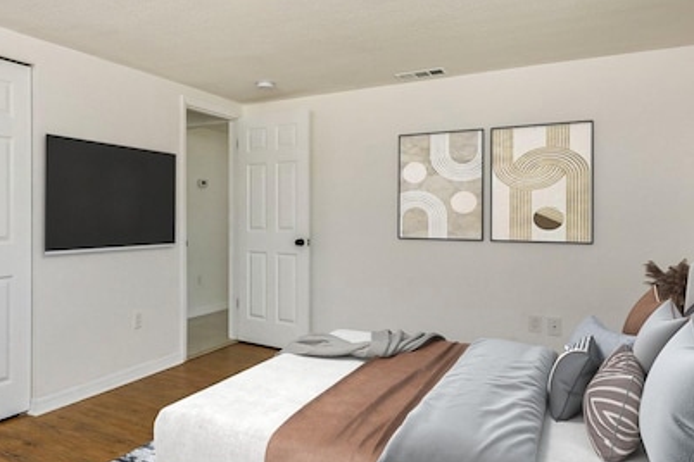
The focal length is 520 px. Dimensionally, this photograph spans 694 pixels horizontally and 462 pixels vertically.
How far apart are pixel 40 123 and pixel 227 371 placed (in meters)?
2.29

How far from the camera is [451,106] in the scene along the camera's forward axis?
4.28 metres

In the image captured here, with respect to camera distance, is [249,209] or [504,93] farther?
[249,209]

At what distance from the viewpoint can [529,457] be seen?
5.05 feet

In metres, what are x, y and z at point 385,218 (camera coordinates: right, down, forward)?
(0.30, -0.11, 4.51)

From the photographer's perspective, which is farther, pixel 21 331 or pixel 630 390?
pixel 21 331

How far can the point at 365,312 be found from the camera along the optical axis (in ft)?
15.1

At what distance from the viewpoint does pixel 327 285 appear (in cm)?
473

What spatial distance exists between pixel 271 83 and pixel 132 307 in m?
2.11

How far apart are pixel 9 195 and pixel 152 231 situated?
1150mm

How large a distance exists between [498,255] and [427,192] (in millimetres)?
724

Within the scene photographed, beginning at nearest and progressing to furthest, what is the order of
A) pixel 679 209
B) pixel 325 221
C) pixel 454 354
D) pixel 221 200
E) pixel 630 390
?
pixel 630 390 < pixel 454 354 < pixel 679 209 < pixel 325 221 < pixel 221 200

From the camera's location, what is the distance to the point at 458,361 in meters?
2.42

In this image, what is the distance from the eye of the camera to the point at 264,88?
438cm

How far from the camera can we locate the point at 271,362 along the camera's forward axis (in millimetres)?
2469

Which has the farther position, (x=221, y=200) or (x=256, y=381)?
(x=221, y=200)

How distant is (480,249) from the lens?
425 cm

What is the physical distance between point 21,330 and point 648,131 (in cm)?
426

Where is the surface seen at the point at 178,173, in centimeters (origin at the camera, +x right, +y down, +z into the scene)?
(-139, -48, 410)

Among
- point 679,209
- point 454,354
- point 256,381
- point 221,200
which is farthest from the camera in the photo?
point 221,200

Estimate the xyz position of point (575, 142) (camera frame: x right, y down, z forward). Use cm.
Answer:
(158, -63, 395)

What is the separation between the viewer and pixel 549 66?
4012mm

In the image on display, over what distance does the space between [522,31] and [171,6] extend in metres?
2.04
